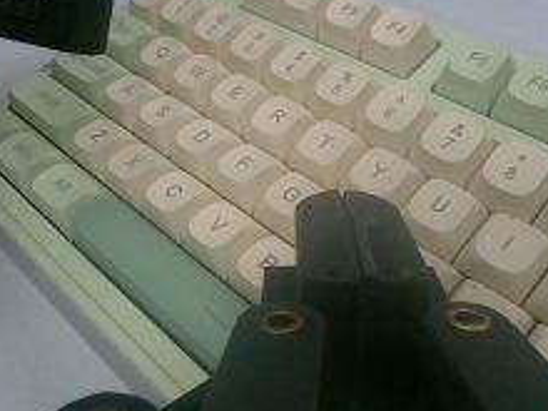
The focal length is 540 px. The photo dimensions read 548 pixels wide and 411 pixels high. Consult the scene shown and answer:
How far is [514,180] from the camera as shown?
5.10 inches

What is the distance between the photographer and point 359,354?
79mm

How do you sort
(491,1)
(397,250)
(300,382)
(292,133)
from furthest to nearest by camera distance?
(491,1) > (292,133) > (397,250) > (300,382)

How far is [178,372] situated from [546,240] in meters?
0.091

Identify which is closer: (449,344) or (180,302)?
(449,344)

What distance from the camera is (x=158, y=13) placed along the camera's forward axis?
207 millimetres

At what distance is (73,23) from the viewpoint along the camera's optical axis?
0.145 meters

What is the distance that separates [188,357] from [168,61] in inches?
4.15

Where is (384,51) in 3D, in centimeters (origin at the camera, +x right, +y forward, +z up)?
(3.4, 16.8, 4.7)

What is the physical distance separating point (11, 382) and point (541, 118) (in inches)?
6.51

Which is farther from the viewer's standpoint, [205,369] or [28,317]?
[28,317]

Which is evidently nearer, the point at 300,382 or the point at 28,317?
the point at 300,382

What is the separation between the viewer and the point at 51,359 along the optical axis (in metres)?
0.160

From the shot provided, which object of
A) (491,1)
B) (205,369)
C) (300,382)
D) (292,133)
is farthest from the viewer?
(491,1)

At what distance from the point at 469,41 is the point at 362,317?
11.2cm

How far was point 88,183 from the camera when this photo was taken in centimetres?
16.3

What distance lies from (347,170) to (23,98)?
0.116 meters

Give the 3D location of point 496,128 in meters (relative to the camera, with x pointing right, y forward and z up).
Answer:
(0.061, 0.147, 0.021)

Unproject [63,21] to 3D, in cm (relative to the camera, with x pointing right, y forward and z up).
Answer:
(-5.3, 14.4, 4.7)

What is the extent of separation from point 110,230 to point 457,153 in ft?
0.311

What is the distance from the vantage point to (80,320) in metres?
0.166

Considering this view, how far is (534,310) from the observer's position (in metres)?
0.116

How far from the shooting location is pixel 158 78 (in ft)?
0.621
